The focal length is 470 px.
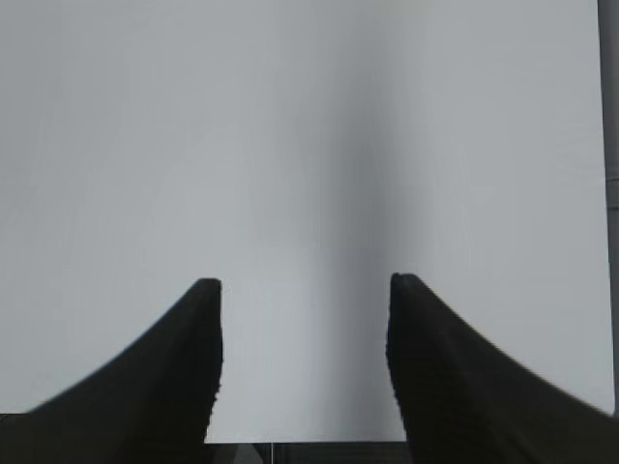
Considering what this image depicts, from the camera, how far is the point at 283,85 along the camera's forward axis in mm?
394

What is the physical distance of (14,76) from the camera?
15.47 inches

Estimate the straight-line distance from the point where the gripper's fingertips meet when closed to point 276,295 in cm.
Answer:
27.5

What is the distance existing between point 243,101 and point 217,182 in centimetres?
7.0

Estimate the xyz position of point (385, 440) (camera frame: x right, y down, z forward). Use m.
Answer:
(0.060, 0.185, 0.391)

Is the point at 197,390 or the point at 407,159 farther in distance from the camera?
the point at 407,159

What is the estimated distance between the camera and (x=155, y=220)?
390 millimetres

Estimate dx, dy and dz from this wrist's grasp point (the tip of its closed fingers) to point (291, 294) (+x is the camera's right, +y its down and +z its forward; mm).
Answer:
(-15, 41, 270)

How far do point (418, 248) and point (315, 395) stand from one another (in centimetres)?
14.7

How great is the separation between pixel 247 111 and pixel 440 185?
172mm

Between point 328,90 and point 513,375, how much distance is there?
1.130 feet

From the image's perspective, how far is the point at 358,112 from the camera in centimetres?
39.5

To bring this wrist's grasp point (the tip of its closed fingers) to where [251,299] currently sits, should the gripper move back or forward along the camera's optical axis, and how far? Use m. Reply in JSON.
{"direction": "forward", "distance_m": 0.270}

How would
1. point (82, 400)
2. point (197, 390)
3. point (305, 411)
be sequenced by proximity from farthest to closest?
point (305, 411), point (197, 390), point (82, 400)

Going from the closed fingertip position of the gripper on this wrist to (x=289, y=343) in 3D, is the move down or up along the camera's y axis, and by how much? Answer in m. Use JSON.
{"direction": "down", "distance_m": 0.081}

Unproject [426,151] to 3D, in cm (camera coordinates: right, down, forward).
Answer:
(9.5, -5.2, 39.6)

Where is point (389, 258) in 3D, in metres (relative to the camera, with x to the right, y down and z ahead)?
(0.064, 0.037, 0.393)

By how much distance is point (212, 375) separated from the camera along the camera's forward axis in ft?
0.359

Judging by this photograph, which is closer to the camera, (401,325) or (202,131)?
(401,325)

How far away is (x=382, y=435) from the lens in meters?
0.391

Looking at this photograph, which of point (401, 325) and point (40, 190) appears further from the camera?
point (40, 190)

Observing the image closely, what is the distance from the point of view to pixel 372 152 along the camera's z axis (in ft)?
1.295

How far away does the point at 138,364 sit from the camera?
80 millimetres

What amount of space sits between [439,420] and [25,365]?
1.328 ft

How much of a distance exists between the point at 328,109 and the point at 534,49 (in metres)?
0.179

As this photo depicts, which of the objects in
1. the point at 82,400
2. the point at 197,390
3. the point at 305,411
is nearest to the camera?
the point at 82,400

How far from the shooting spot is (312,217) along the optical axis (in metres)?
0.393
